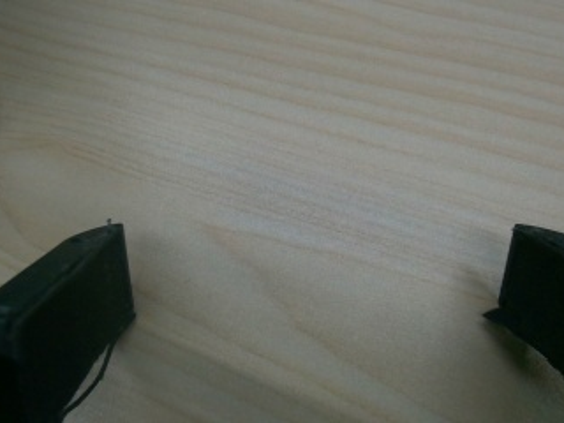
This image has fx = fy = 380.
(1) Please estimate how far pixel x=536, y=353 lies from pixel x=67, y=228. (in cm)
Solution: 12.5
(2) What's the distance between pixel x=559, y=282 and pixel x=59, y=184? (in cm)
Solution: 12.6
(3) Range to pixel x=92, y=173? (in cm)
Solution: 11.4
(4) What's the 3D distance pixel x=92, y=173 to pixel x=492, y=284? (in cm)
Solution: 11.6
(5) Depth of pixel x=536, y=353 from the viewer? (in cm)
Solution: 9.0
